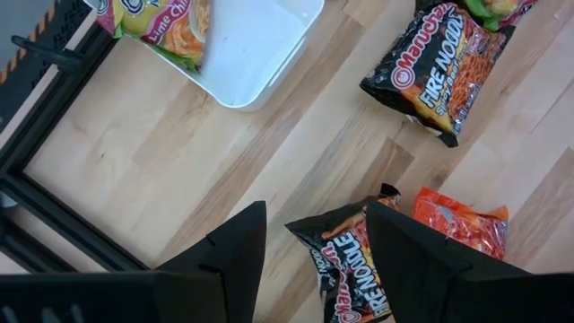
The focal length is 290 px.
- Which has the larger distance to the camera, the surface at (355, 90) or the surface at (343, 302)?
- The surface at (355, 90) is further away.
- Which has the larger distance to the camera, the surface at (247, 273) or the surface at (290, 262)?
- The surface at (290, 262) is further away.
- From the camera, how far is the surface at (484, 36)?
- The camera is 30 cm from the surface at (484, 36).
